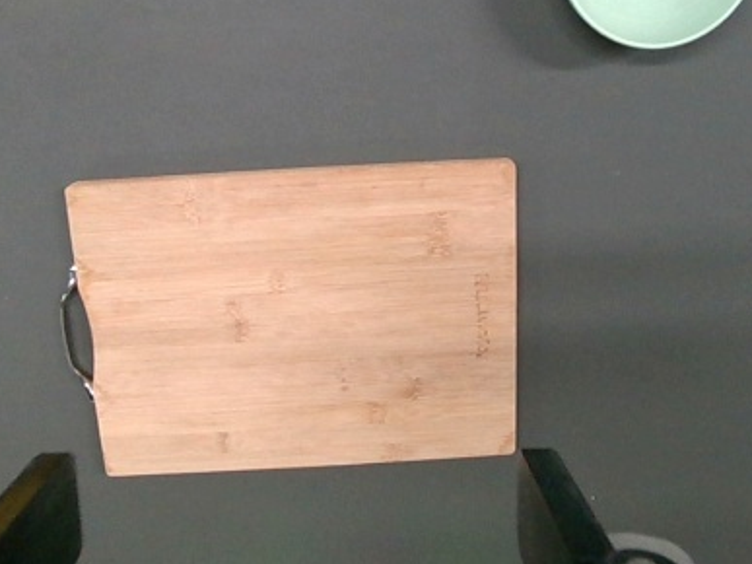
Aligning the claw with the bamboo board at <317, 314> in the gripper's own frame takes 1 inch to the left and 2 inches down.
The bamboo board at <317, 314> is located 16 inches from the end effector's fingertips.
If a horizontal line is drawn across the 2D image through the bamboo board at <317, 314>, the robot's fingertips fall below it.
